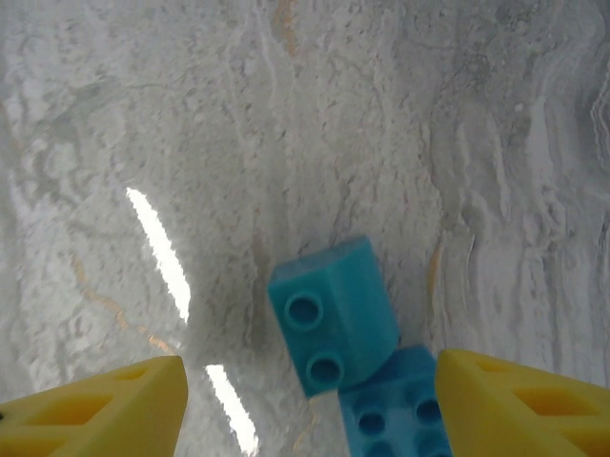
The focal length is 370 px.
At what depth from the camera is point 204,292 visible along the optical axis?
0.122 metres

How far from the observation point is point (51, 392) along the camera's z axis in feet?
0.233

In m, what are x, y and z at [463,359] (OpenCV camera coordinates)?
(0.035, 0.029, 0.082)

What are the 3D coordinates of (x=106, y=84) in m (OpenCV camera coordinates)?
(-0.063, -0.046, 0.116)

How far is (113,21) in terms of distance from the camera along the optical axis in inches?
4.51

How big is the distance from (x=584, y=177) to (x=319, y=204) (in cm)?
8.5

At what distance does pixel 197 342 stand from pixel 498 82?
5.03 inches

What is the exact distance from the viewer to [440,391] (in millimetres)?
91

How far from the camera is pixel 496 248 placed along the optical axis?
0.120 metres

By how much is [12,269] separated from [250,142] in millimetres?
89

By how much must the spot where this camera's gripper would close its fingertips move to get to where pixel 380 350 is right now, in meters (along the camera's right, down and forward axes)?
(0.019, -0.002, 0.007)

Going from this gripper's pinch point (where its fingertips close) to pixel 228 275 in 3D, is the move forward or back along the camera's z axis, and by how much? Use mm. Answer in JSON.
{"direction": "forward", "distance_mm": 28}

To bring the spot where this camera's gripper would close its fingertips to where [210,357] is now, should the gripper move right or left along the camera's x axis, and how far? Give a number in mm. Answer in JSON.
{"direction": "left", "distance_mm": 33}

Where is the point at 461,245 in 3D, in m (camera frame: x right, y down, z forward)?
(0.050, 0.005, 0.120)

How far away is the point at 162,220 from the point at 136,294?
0.086 ft

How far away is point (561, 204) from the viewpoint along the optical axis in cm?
11.9

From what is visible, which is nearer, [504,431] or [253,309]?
[504,431]

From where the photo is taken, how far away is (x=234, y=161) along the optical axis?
0.118 metres

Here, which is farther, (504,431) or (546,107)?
(546,107)

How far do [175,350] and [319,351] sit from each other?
0.058m

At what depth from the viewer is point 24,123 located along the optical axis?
11.7 centimetres

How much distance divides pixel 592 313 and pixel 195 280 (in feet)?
0.430

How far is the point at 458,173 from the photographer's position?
0.118 metres

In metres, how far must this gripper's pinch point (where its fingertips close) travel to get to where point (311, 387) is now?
0.004
